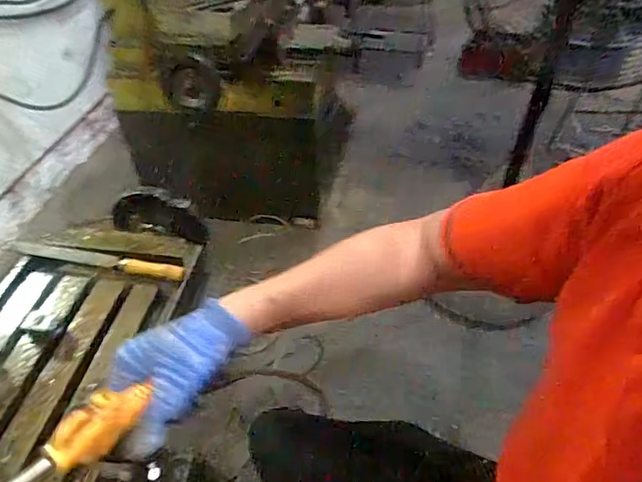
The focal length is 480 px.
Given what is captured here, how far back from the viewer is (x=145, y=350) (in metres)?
0.347

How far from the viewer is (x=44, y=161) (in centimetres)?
204.7

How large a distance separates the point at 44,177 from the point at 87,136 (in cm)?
32.7

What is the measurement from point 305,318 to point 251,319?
0.184 ft

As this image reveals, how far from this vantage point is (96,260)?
2.013ft

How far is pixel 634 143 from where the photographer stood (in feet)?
1.016

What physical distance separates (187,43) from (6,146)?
41.49 inches

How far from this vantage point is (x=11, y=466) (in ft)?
1.374

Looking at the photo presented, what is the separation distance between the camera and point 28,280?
23.76 inches

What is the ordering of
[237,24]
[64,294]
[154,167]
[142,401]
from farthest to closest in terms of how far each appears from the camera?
[154,167] → [237,24] → [64,294] → [142,401]

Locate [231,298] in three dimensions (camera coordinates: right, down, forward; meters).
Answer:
(-0.074, 0.048, 0.396)

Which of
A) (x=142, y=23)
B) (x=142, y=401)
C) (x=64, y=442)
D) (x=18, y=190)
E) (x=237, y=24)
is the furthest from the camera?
(x=18, y=190)

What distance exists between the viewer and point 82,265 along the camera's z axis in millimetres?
617

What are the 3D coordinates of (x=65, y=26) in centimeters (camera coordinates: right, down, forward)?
(-113.2, -95.3, 205.6)

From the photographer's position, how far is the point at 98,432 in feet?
0.945

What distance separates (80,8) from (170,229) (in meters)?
1.825

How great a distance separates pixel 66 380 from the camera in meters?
0.496

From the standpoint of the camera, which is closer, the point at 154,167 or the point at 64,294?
the point at 64,294

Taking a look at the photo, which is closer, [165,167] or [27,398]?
[27,398]

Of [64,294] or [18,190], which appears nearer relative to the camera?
[64,294]

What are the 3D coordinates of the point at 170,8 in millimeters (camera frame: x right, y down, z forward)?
(-409, -629, 1282)

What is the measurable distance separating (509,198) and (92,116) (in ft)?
7.726

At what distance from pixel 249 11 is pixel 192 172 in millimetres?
703
